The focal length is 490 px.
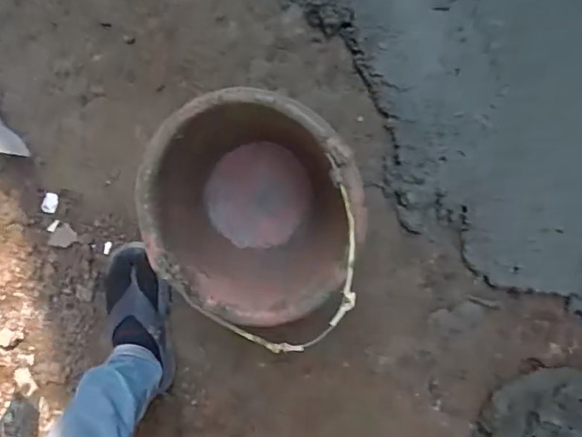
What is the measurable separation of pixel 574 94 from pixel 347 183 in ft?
1.321

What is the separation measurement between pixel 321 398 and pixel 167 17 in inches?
27.11

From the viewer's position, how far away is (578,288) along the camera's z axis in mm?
785

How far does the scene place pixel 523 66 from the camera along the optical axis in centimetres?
76.0

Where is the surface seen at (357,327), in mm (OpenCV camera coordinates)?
(111, 184, 841)

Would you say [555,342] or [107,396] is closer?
[107,396]

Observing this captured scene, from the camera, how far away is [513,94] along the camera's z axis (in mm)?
759

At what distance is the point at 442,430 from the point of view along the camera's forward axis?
0.820 metres

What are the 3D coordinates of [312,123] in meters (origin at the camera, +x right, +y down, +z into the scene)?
(0.025, -0.115, 0.597)

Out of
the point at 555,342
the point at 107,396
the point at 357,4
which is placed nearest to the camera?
the point at 107,396

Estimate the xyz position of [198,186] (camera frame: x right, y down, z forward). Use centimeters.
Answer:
(-13.2, -4.6, 69.4)

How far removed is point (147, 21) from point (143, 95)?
11.8 centimetres

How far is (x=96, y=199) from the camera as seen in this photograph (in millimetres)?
825

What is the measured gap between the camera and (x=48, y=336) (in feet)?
2.893

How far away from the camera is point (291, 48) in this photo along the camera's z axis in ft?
2.575

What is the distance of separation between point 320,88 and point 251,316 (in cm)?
38.2

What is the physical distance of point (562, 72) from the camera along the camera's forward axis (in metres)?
0.747

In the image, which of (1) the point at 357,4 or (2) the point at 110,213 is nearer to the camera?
(1) the point at 357,4

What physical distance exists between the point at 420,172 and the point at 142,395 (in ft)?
1.755

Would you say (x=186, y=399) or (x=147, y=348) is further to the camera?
(x=186, y=399)

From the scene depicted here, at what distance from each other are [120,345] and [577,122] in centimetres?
76.8

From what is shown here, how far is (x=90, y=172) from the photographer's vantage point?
820 mm

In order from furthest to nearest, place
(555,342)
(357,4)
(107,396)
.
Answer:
(555,342)
(357,4)
(107,396)
